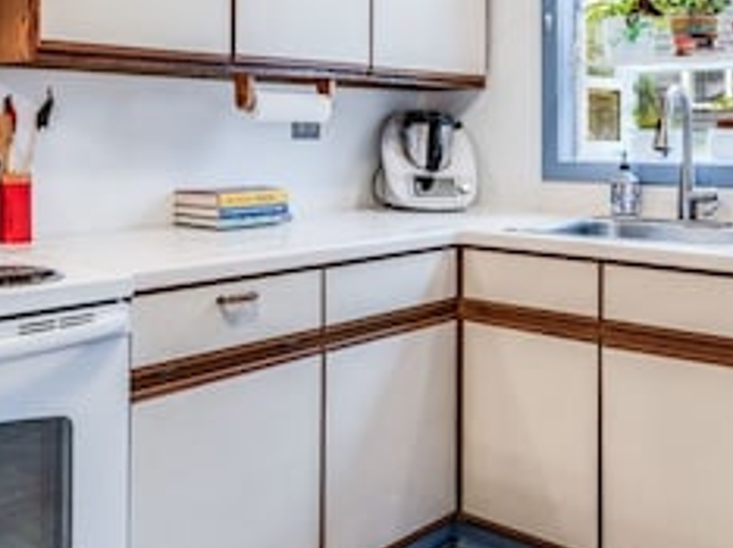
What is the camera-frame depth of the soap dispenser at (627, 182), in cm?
294.3
